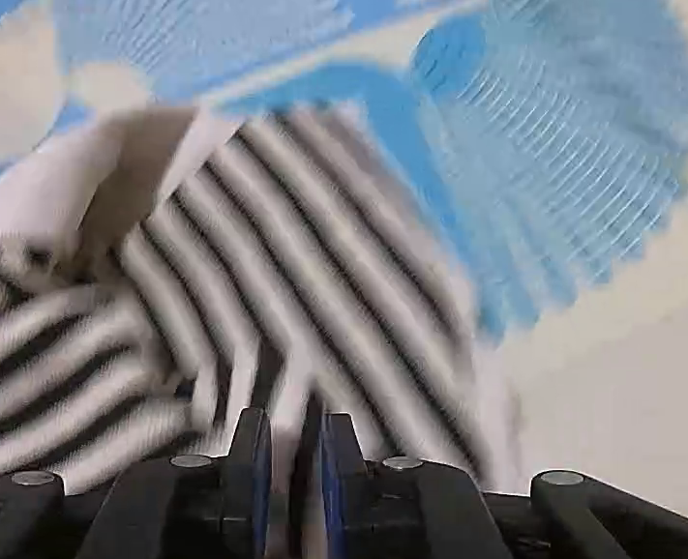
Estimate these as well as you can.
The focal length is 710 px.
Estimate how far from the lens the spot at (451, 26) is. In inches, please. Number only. 11.8
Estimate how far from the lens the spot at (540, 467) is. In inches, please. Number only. 7.8
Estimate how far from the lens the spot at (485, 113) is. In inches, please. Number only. 10.6
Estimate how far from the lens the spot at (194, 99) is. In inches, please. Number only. 12.2
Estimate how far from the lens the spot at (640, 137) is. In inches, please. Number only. 9.8
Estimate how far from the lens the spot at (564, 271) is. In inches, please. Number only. 9.0
